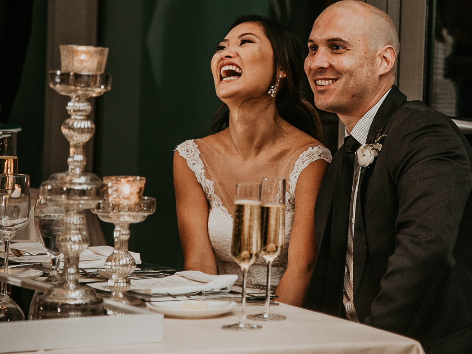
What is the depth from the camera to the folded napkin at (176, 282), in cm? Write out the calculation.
Edge pixels: (129, 288), (237, 276)
Physical size across the line of sight ≈ 18.9 cm
Apparent size = sqrt((237 - 129)^2 + (288 - 276)^2) = 109 px
Focal length ≈ 2010 px
Distance = focal length * physical size / apparent size = 2010 * 18.9 / 109 = 348.5 cm
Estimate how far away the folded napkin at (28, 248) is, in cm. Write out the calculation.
Edge pixels: (10, 249), (44, 248)
Physical size across the line of sight ≈ 6.7 cm
Apparent size = sqrt((44 - 10)^2 + (249 - 248)^2) = 34 px
Distance = focal length * physical size / apparent size = 2010 * 6.7 / 34 = 396.1 cm
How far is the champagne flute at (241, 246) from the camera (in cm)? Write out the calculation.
Edge pixels: (242, 183), (241, 330)
Physical size across the line of sight ≈ 24.6 cm
Apparent size = sqrt((242 - 241)^2 + (330 - 183)^2) = 147 px
Distance = focal length * physical size / apparent size = 2010 * 24.6 / 147 = 336.4 cm
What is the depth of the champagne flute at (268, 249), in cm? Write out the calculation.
Edge pixels: (266, 176), (266, 321)
Physical size across the line of sight ≈ 24.1 cm
Apparent size = 321 - 176 = 145 px
Distance = focal length * physical size / apparent size = 2010 * 24.1 / 145 = 334.1 cm
